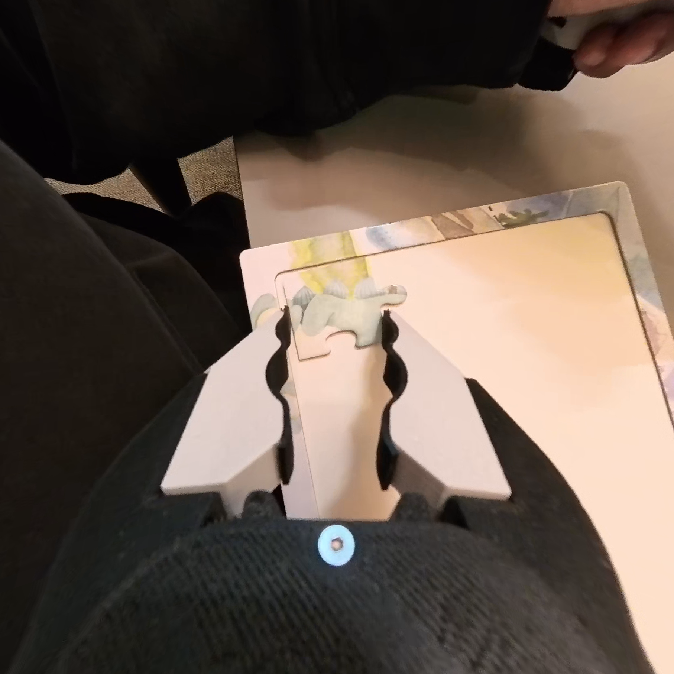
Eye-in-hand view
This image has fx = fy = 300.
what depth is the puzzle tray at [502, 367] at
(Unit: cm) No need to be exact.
roughly 16 centimetres
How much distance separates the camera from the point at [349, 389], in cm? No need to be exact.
roughly 15 centimetres
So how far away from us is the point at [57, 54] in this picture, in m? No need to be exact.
roughly 0.13 metres
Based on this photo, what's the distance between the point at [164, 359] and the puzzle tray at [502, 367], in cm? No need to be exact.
roughly 16 centimetres
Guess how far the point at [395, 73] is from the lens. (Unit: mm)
roughly 133 millimetres
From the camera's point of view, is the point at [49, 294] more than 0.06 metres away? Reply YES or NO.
YES
